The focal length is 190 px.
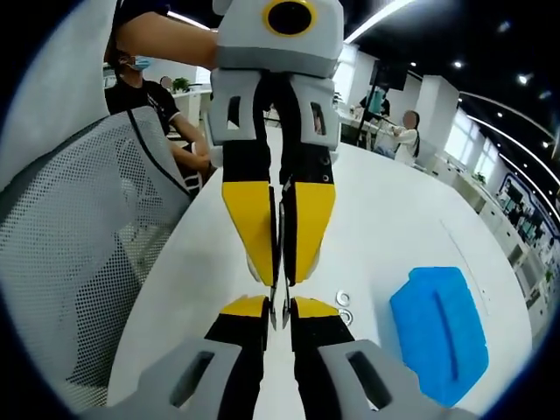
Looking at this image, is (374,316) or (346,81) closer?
(374,316)

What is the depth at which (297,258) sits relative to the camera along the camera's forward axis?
0.264 ft

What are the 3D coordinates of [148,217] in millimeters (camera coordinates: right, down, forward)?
(-169, 4, 190)

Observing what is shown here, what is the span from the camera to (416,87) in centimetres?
276.6

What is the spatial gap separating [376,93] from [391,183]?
157.0 cm

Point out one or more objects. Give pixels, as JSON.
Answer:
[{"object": "thin tweezers", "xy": [285, 311]}]

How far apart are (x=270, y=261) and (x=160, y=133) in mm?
234

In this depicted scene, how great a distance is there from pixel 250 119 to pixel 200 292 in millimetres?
155

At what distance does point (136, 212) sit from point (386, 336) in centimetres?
31.7

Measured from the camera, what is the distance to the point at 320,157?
0.09 meters

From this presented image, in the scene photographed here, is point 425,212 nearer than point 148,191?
No

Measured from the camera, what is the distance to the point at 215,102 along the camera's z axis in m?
0.08

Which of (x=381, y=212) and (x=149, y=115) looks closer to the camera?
(x=149, y=115)

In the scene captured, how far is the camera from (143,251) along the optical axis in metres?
0.18

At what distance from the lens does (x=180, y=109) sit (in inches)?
96.83

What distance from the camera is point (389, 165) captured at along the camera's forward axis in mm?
622

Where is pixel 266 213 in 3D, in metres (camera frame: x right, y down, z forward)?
(-0.007, 0.000, 0.078)

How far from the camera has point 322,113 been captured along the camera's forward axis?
3.77 inches
